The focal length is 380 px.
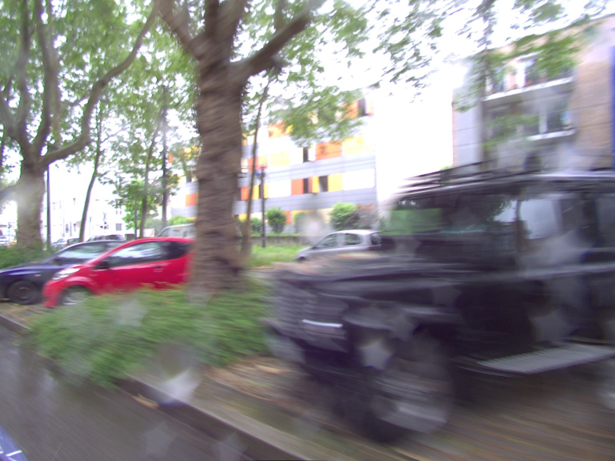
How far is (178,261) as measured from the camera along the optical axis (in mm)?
7750

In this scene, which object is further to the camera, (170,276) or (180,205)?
(180,205)

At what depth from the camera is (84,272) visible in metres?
7.00

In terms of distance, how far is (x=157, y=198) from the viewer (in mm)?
22947

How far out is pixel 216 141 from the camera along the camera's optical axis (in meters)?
5.38

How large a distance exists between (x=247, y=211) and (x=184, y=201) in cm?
1139

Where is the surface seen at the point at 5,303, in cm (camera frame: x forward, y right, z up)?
(717, -590, -139)

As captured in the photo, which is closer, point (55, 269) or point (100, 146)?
point (55, 269)

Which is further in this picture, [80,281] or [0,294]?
[0,294]

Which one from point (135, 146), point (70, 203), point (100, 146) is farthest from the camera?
point (70, 203)

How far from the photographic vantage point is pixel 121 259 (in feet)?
24.0

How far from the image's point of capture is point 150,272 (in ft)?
24.6

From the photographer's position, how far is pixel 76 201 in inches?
2217

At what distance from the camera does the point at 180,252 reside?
7.82m

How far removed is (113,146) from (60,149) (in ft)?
66.4

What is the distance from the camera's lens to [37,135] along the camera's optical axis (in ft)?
36.8

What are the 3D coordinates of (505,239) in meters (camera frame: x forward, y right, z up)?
(2.81, 1.40, -0.06)

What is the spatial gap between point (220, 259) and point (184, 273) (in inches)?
106

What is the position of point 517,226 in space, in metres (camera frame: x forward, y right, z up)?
(2.79, 1.48, 0.03)

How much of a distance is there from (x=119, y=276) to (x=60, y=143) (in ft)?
24.7

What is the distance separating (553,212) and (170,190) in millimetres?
24186

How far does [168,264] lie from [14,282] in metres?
3.88

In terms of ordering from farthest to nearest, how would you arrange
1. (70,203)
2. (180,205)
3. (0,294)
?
(70,203), (180,205), (0,294)
